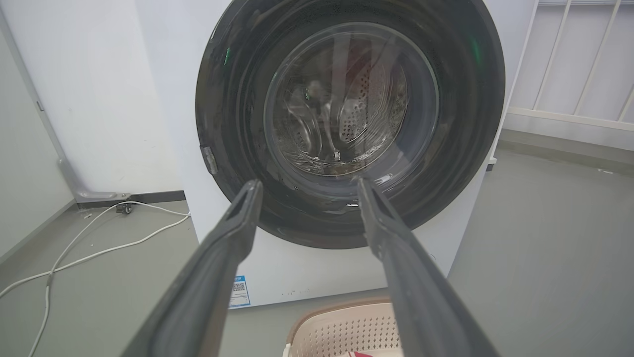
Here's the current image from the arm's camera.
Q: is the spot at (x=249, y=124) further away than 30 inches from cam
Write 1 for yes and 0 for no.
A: 0
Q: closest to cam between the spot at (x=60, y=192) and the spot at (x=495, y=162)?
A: the spot at (x=60, y=192)
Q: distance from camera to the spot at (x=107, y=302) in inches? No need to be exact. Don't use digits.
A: twenty-seven inches
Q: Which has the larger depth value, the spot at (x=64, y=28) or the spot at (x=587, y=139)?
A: the spot at (x=587, y=139)
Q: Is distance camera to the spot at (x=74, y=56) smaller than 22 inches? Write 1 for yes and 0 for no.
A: 0
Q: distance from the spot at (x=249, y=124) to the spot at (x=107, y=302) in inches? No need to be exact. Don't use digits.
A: thirty inches
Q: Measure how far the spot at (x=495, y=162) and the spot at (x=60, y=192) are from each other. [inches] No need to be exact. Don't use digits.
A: eighty-three inches
